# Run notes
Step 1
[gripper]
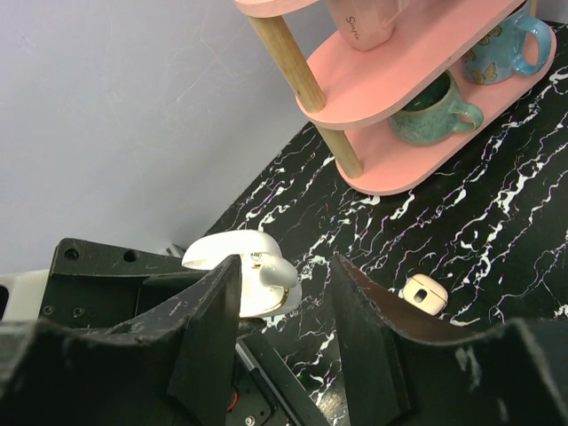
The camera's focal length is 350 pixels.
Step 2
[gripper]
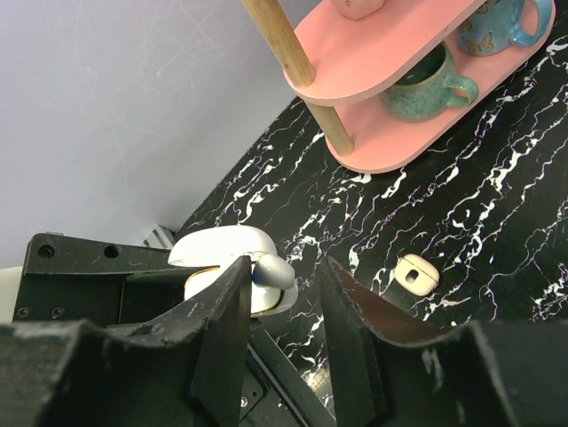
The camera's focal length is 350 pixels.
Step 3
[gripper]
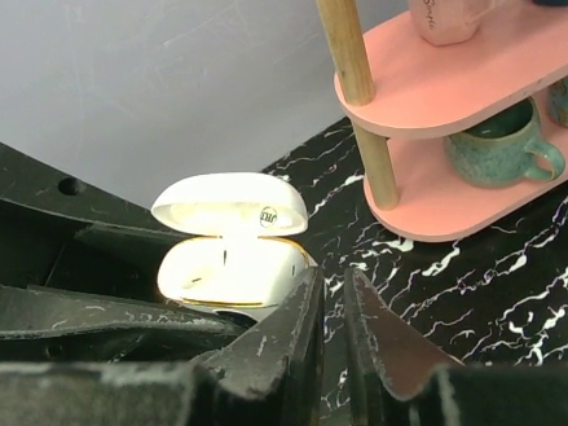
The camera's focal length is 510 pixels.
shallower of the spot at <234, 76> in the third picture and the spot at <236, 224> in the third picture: The spot at <236, 224> in the third picture.
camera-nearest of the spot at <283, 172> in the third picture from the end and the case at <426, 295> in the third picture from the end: The case at <426, 295> in the third picture from the end.
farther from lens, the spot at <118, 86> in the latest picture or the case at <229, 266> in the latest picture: The spot at <118, 86> in the latest picture.
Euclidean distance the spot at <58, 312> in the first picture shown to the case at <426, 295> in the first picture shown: 41.6 cm.
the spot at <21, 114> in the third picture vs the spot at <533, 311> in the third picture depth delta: 9.7 cm.
